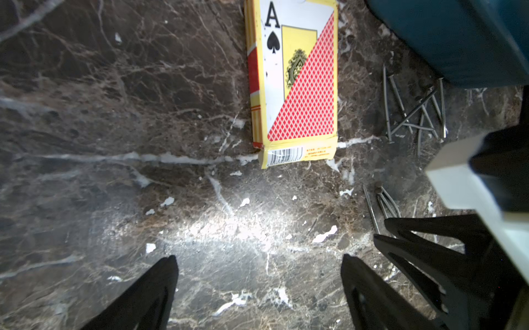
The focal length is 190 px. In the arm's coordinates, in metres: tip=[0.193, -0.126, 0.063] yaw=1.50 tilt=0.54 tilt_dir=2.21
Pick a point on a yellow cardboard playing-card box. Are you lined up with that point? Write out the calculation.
Yellow cardboard playing-card box: at (291, 28)
Spot straight below the gripper: (231, 221)
Error right in the picture ≈ 0.035 m
Error up in the picture ≈ 0.126 m
Picture right, in the arm's axes = (cos(yaw), sin(yaw)) = (cos(1.50), sin(1.50)) = (0.071, 0.997)
Picture up, in the arm's axes = (-sin(yaw), cos(yaw)) = (-0.997, 0.071)
Move = error right * picture right + error up * picture up = 0.035 * (0.071, 0.997) + 0.126 * (-0.997, 0.071) = (-0.123, 0.044) m
Goal = tip + move = (0.193, -0.126) + (-0.123, 0.044) = (0.070, -0.082) m
Distance to move = sqrt((-0.123)^2 + 0.044^2) = 0.131 m
Lined up (within 0.02 m)? 0.131 >= 0.02, so no
